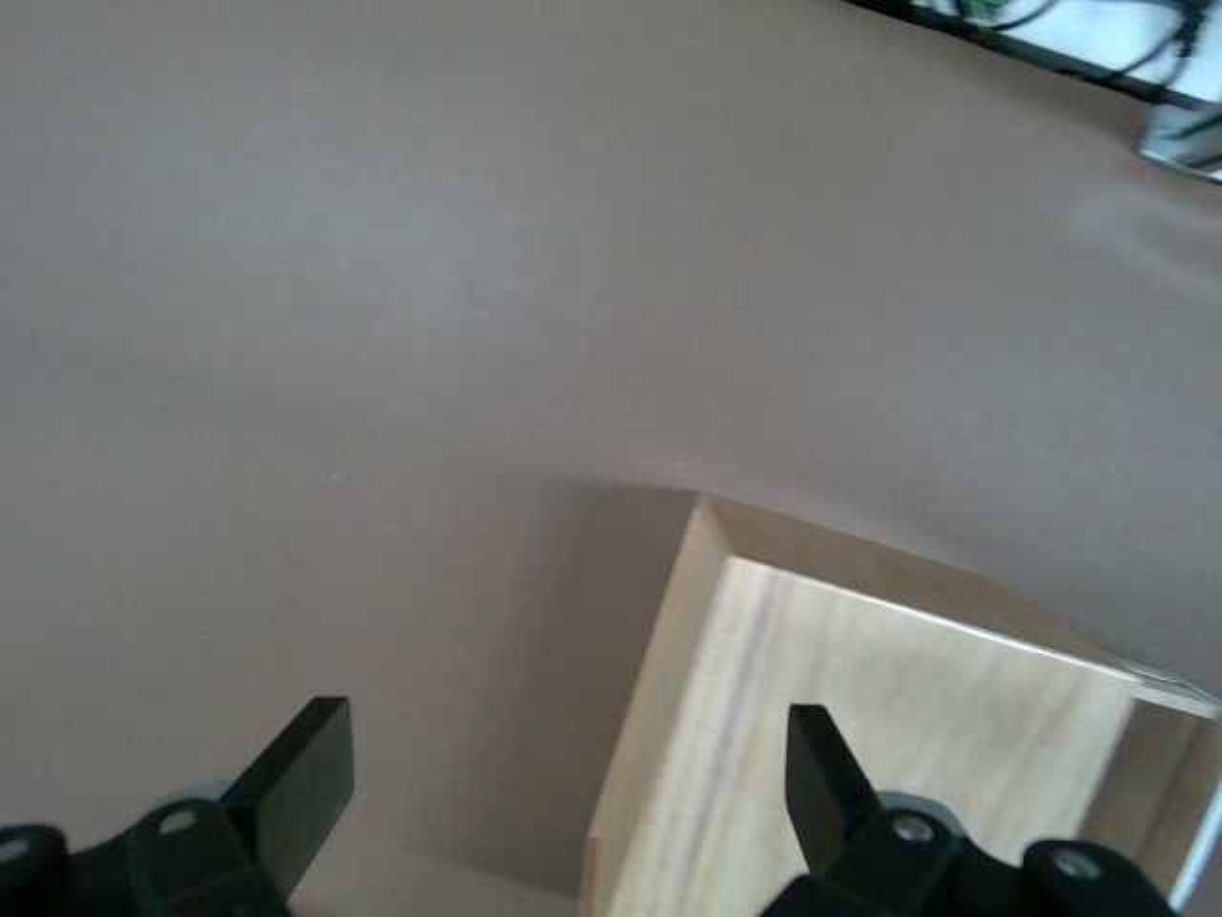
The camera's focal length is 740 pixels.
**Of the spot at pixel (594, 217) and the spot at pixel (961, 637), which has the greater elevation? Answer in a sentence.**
Of the spot at pixel (594, 217) and the spot at pixel (961, 637), the spot at pixel (961, 637) is higher.

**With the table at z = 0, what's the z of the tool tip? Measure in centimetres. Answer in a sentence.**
The fingertips are 48.5 cm off the table.

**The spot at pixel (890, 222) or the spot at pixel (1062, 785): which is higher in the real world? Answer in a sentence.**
The one that's higher is the spot at pixel (1062, 785).

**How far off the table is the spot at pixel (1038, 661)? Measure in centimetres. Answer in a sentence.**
Measured up from the table, the spot at pixel (1038, 661) is at 21.3 cm.

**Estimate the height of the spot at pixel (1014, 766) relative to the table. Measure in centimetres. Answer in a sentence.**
The spot at pixel (1014, 766) is 21.2 cm above the table.

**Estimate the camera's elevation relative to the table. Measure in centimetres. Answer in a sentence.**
The lens's height over the table is 64.0 cm.

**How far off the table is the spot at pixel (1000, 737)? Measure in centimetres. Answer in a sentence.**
Relative to the table, the height of the spot at pixel (1000, 737) is 21.3 cm.

